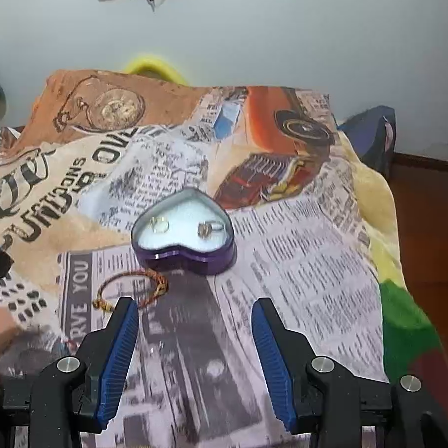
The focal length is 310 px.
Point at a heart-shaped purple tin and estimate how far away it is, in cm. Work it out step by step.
Location: (185, 231)
Endpoints: (130, 231), (233, 231)
Size in the image = 233 - 130 = 103 px
Actual size: about 10.2 cm
Distance from the camera = focal length * actual size / size in the image = 310 * 10.2 / 103 = 30.7 cm
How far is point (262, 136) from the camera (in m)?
0.618
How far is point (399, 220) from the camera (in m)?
1.194
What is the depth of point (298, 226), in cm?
32.4
